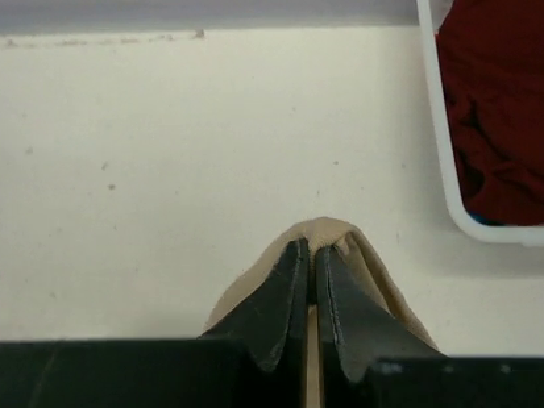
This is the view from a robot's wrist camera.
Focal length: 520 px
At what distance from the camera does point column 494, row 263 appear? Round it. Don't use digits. fifty-three centimetres
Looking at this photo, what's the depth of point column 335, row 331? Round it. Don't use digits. eight centimetres
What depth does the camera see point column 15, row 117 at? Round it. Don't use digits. sixty-two centimetres
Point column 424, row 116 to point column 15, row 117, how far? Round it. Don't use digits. forty-seven centimetres
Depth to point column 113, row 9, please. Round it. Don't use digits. sixty-five centimetres
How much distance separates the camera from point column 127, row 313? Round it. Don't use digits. fifty-four centimetres
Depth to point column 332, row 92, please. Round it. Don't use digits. sixty-one centimetres
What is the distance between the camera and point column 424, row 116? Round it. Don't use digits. fifty-nine centimetres
